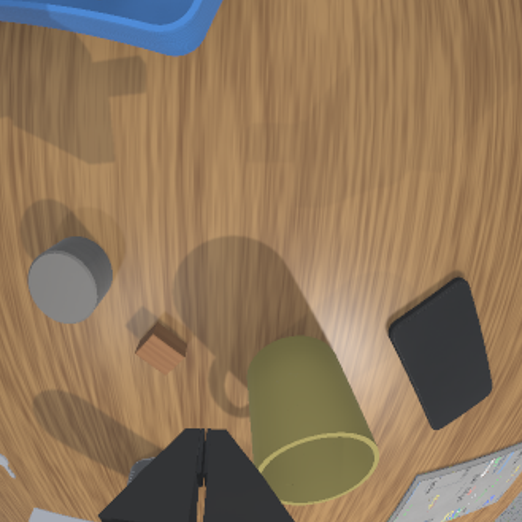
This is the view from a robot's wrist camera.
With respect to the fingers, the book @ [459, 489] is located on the right.
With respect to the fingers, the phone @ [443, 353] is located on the right.
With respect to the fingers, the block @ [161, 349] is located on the left.
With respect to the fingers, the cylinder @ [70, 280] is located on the left.
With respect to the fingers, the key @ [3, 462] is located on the left.
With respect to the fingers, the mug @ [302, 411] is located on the right.
